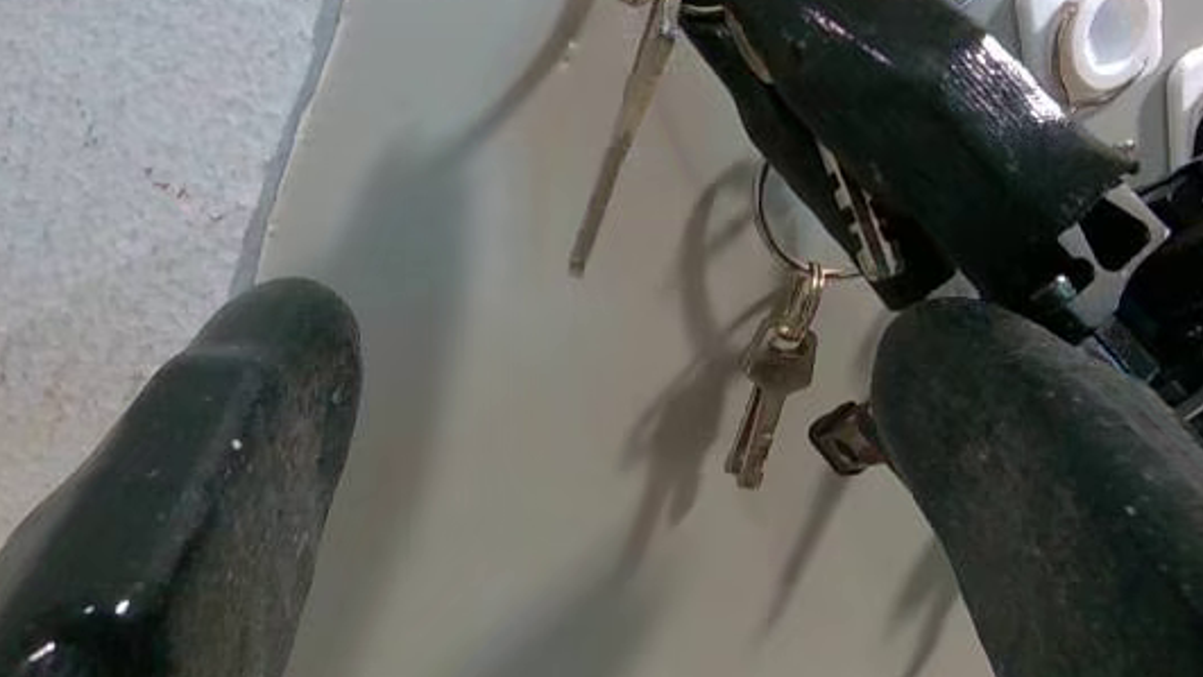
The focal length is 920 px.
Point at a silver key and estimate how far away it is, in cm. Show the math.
Position in the image: (780, 358)
Edge pixels: (726, 470), (823, 275)
Size in the image = sqrt((823 - 726)^2 + (470 - 275)^2) = 218 px
Real size ≈ 5.3 cm
Depth = focal length * real size / size in the image = 920 * 5.3 / 218 = 22.4 cm
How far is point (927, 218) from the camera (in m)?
0.124
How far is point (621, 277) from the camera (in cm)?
19.7
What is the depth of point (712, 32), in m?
0.153
